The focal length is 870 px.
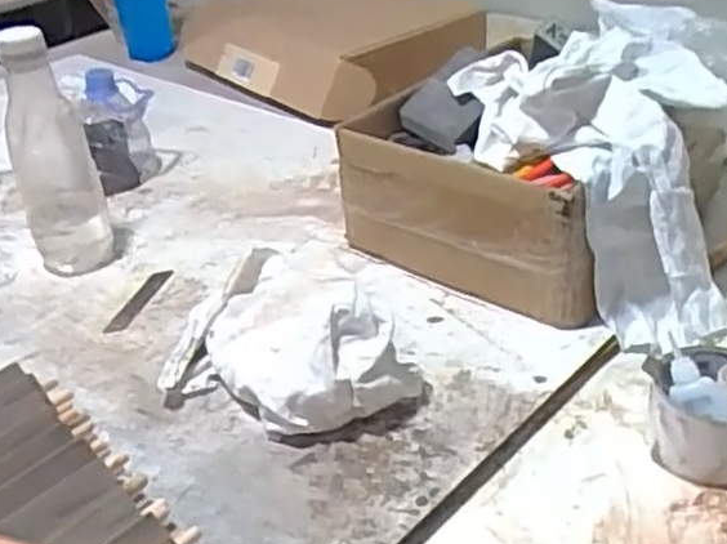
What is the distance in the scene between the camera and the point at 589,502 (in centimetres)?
57.7

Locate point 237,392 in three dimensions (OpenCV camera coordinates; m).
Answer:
(-0.097, 0.093, 0.670)

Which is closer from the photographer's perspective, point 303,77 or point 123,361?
point 123,361

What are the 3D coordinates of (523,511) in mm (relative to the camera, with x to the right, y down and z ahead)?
(107, 159, 576)

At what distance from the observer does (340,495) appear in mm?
581

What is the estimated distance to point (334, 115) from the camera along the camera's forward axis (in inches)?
47.24

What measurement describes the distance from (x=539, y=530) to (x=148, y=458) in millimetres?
278

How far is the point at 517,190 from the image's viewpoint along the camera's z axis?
2.229 ft

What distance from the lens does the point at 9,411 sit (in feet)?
2.026

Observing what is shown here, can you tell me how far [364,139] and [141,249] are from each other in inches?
11.51

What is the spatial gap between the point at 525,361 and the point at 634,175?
0.551 ft

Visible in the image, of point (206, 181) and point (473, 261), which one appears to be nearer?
point (473, 261)

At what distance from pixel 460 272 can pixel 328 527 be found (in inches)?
11.60

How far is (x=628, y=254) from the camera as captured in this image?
71.9 cm

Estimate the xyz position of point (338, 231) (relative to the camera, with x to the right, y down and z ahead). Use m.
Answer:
(-0.026, -0.042, 0.901)

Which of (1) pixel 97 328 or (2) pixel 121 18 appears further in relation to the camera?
(2) pixel 121 18

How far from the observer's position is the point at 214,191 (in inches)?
40.52

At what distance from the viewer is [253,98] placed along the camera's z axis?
4.267ft

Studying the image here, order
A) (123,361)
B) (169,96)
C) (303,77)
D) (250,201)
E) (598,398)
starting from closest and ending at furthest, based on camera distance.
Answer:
(598,398)
(123,361)
(250,201)
(303,77)
(169,96)

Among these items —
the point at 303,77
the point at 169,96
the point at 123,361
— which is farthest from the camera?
the point at 169,96

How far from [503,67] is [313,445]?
0.381 metres

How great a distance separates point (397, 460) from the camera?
1.981 ft

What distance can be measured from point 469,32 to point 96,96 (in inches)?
19.37
